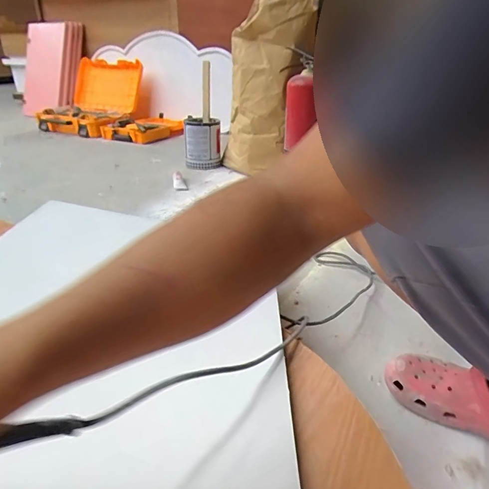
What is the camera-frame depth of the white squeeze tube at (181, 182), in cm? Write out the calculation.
Opposite edges: (176, 171), (183, 190)
Real size parallel to the image plane: about 7.9 cm
Size in the image = sqrt((183 - 176)^2 + (190 - 171)^2) = 20 px
Focal length: about 380 px
Depth = focal length * real size / size in the image = 380 * 7.9 / 20 = 150.1 cm
